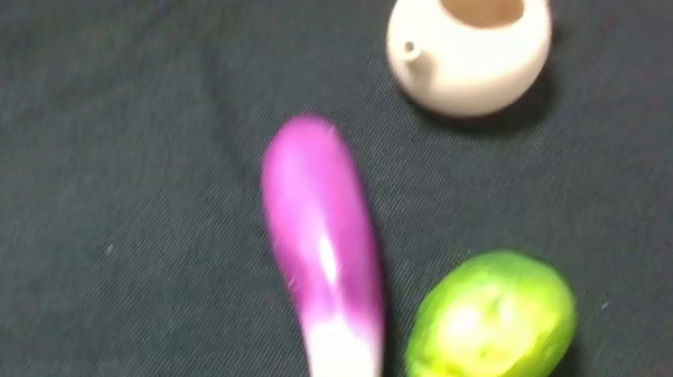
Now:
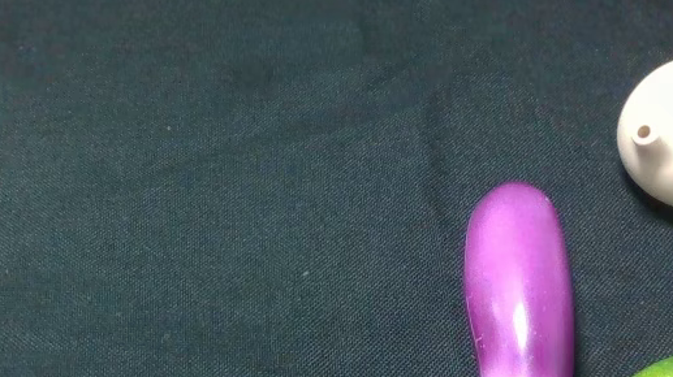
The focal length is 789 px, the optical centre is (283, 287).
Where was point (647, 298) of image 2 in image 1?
[440, 207]
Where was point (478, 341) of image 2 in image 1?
[292, 283]
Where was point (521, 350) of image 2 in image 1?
[332, 283]
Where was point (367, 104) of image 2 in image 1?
[140, 57]
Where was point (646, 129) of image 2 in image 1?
[410, 45]
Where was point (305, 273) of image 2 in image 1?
[109, 248]
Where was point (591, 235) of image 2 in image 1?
[381, 156]
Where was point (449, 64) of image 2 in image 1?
[216, 2]
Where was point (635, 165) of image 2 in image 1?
[408, 81]
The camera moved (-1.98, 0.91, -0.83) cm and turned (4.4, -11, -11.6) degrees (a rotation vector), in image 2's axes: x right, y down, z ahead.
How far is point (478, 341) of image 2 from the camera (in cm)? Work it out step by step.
In image 1: (292, 283)
Lens distortion: small
Without the rotation = (292, 283) rotated by (-4.4, 11, 11.6) degrees = (439, 362)
Parallax in x = 439 - 478 = -39 px
Pixels from centre = 439 - 283 = 156 px
Depth = (focal length * move right - pixels from centre * move ahead) / parallax = (789 * (-1.98) - 156 * (-0.83)) / (-39) = (-1562.22 - (-129.48)) / (-39) = -1432.74 / (-39) = 36.7 cm
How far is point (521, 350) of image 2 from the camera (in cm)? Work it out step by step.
In image 1: (332, 283)
Lens distortion: small
Without the rotation = (332, 283) rotated by (-4.4, 11, 11.6) degrees = (481, 370)
Parallax in x = 481 - 521 = -40 px
Pixels from centre = 481 - 283 = 198 px
Depth = (focal length * move right - pixels from centre * move ahead) / parallax = (789 * (-1.98) - 198 * (-0.83)) / (-40) = (-1562.22 - (-164.34)) / (-40) = -1397.88 / (-40) = 34.9 cm
